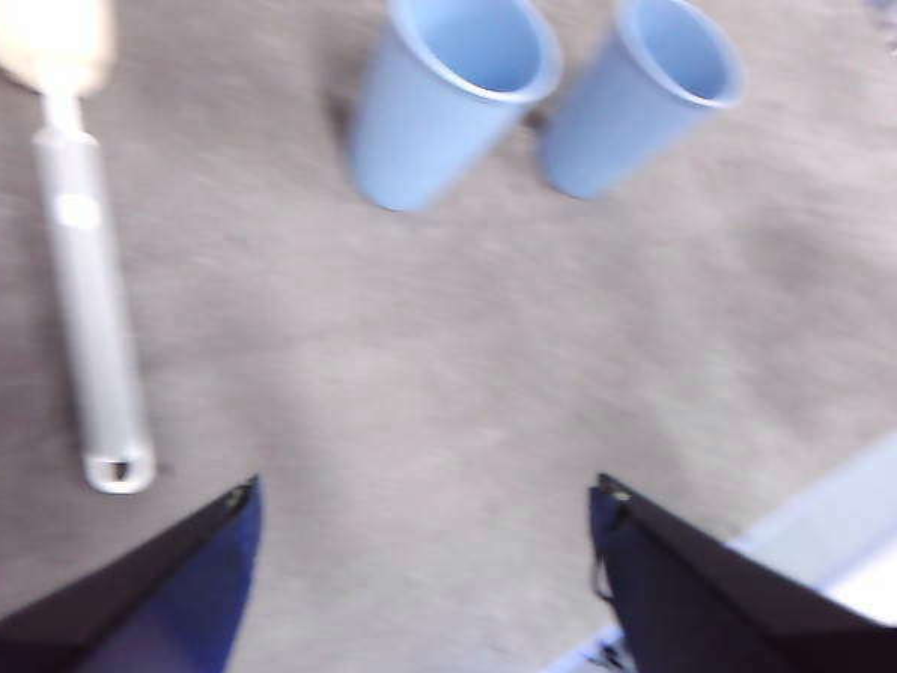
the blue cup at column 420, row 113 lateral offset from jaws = 0.3 centimetres to the left
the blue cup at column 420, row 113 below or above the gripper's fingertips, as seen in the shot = above
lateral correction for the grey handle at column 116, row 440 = left
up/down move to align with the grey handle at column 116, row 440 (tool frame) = 5.6 centimetres down
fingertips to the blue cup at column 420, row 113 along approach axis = 22.7 centimetres
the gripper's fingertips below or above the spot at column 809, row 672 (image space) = above
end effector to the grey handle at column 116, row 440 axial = 13.5 centimetres
